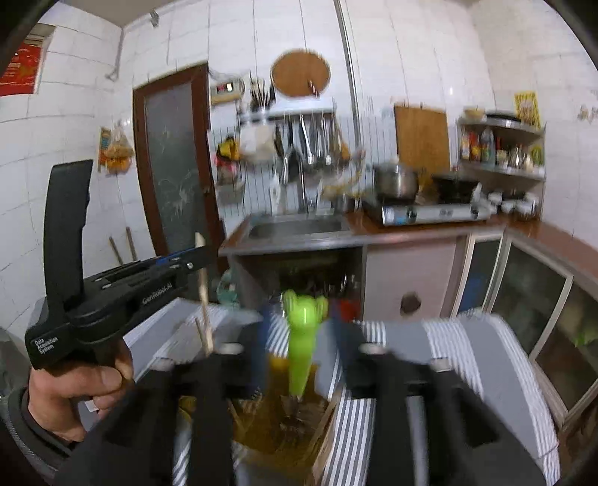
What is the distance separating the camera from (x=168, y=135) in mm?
1281

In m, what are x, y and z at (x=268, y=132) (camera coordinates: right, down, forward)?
(-0.171, -0.627, 1.161)

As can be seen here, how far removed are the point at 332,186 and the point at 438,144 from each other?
833mm

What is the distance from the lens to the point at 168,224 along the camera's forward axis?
1522mm

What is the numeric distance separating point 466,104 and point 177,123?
2118 mm

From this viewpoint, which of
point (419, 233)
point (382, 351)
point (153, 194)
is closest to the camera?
point (382, 351)

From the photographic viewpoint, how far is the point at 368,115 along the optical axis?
1239 mm

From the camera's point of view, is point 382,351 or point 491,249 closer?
point 382,351

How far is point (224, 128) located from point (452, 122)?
1584 mm

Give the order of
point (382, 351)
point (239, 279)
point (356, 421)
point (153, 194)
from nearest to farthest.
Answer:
point (382, 351) < point (356, 421) < point (239, 279) < point (153, 194)

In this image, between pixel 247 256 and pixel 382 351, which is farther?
pixel 247 256

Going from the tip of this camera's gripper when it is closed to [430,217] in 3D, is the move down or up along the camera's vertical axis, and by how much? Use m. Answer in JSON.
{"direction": "up", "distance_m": 0.169}

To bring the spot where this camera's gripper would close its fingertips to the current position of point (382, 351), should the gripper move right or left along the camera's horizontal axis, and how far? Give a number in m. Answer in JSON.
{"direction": "right", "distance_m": 0.033}

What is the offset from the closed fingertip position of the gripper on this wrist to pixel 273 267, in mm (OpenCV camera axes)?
(-122, 65, 935)

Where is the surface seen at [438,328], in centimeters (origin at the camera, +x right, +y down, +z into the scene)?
(28.8, 17.2, 39.4)

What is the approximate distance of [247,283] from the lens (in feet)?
3.64

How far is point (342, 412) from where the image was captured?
0.27m

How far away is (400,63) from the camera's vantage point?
1085 mm

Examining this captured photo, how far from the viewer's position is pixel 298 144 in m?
1.24

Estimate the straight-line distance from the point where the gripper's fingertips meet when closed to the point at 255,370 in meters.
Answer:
0.06

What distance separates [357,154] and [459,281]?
3.097 feet

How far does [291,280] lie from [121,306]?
130.4 cm

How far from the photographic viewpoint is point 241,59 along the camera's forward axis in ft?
3.57

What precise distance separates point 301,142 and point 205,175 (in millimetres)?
660

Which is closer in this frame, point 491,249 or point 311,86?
point 491,249

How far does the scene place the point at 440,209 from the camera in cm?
95.5

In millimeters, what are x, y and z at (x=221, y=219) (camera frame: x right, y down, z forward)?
(-528, -175, 1488)
